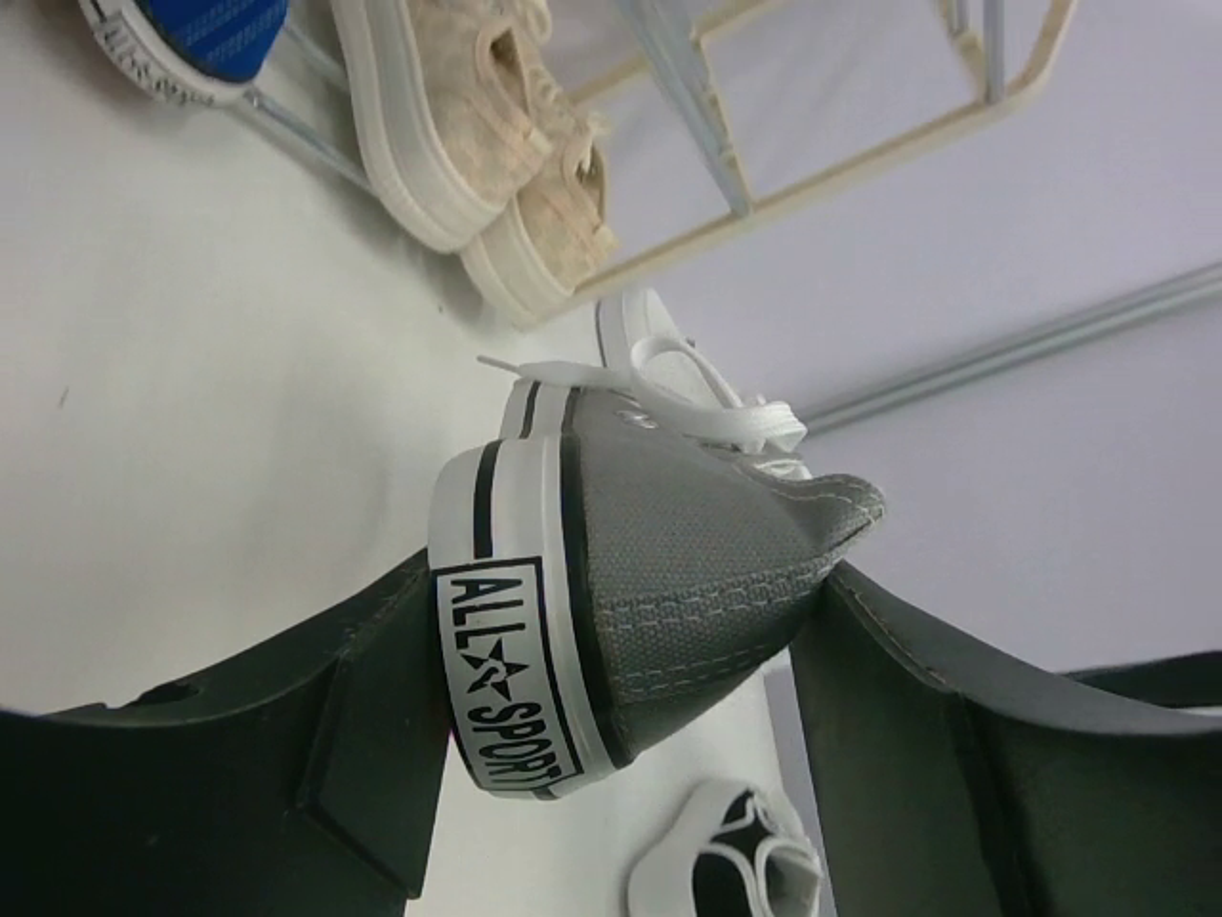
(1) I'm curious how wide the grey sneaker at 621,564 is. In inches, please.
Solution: about 2.2 inches
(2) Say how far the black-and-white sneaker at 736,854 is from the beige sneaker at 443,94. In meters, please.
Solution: about 0.466 meters
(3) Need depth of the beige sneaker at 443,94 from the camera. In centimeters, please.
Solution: about 38.4 centimeters
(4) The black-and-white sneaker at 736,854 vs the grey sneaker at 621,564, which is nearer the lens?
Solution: the grey sneaker
